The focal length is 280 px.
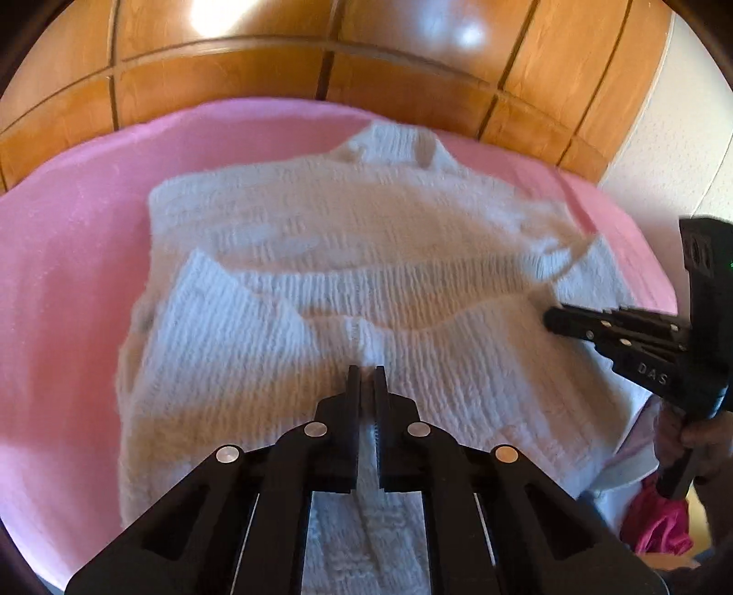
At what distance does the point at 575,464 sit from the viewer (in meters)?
0.12

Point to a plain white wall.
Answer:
(677, 151)

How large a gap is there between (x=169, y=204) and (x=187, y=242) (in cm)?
5.8

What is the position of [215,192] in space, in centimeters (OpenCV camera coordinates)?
(-11.6, -8.5, 18.1)

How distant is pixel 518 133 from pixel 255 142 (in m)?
0.62

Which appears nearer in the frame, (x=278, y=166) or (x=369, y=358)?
(x=369, y=358)

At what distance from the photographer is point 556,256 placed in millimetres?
229

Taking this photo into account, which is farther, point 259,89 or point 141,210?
point 259,89

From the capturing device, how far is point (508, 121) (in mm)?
495

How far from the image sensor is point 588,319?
0.513 feet

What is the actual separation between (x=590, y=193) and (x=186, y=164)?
0.89 meters

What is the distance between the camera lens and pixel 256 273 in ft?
0.49

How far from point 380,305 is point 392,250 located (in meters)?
0.05

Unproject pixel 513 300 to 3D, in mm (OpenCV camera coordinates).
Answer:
(104, -2, 180)

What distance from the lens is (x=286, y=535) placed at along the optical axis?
40mm

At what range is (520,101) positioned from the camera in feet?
1.48

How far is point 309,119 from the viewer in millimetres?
333

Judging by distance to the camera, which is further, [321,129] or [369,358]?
[321,129]
